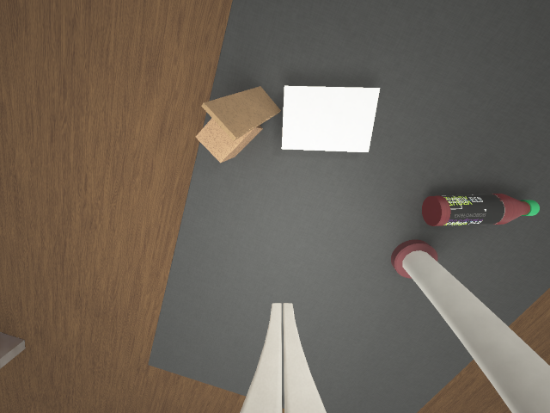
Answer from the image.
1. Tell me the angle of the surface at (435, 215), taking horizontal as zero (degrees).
90°.
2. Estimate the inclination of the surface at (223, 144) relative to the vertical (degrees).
90°.
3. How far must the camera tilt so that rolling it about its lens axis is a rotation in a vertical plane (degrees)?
70°.
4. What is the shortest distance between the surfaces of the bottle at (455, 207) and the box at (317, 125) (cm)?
15.9 centimeters.
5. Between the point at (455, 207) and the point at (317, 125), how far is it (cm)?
28.9 centimeters.
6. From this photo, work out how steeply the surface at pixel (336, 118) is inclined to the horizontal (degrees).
0°.
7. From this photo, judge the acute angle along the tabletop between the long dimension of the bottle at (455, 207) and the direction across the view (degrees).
4°.
